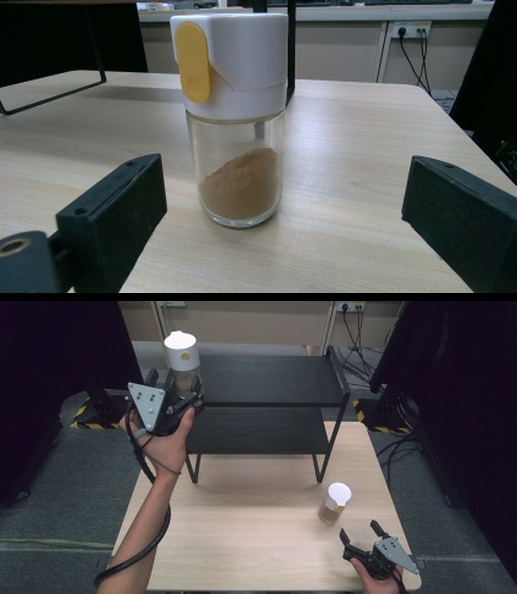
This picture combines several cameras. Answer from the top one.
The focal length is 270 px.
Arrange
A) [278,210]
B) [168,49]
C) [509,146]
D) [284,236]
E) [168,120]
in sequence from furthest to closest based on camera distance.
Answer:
1. [168,49]
2. [509,146]
3. [168,120]
4. [278,210]
5. [284,236]

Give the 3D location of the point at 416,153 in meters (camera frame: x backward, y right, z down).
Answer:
(-0.279, 0.168, 0.006)

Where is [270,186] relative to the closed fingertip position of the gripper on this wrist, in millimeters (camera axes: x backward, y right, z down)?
(-67, 0, 18)

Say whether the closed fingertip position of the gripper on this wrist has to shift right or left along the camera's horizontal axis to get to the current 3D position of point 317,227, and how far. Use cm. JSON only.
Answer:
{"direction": "right", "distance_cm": 3.4}

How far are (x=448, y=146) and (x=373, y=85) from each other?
0.795ft

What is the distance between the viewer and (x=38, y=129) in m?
0.342

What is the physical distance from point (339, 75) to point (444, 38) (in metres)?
0.519

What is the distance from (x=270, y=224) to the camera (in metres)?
0.192

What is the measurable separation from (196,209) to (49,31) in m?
1.364

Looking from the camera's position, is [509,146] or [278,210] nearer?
[278,210]

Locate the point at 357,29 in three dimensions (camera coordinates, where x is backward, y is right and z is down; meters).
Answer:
(-1.360, 0.519, -0.608)

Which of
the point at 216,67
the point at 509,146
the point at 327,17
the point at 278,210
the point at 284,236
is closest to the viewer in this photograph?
the point at 216,67

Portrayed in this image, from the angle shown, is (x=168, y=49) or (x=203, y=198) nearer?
(x=203, y=198)

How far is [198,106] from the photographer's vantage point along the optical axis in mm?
138

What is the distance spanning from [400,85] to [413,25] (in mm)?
1066

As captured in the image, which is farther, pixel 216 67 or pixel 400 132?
pixel 400 132

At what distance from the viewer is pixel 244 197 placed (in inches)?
6.73

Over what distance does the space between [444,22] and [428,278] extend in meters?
1.538

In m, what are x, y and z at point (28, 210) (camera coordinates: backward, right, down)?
(-0.206, -0.179, 0.049)

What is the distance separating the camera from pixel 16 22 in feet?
3.417

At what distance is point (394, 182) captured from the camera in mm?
234

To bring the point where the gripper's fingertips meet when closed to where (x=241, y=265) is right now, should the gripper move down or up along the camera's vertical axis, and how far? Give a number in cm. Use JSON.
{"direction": "down", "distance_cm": 6.4}

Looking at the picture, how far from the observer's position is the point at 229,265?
0.530 ft

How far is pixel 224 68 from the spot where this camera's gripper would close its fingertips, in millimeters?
52

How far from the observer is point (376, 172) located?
248 mm

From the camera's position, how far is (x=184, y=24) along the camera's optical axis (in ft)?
0.368

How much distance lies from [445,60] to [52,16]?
6.138 ft
